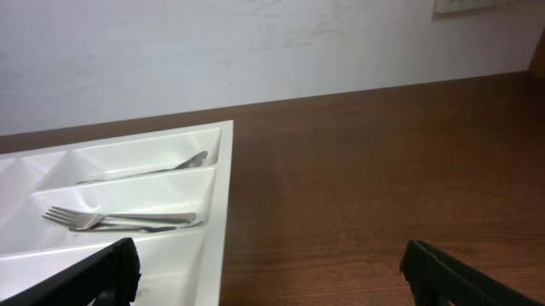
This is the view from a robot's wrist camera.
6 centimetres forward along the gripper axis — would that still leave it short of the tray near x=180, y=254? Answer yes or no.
yes

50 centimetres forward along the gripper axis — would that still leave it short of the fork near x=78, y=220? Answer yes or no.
no

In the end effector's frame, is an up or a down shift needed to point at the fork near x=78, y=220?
down

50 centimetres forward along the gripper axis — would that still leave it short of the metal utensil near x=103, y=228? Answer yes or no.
no

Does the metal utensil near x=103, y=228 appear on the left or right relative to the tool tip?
left

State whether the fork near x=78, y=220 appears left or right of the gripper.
left

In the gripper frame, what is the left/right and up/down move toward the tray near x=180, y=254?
90 millimetres left, 136 millimetres down

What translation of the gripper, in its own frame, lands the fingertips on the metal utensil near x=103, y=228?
212 millimetres left, 161 millimetres down, 202 millimetres forward

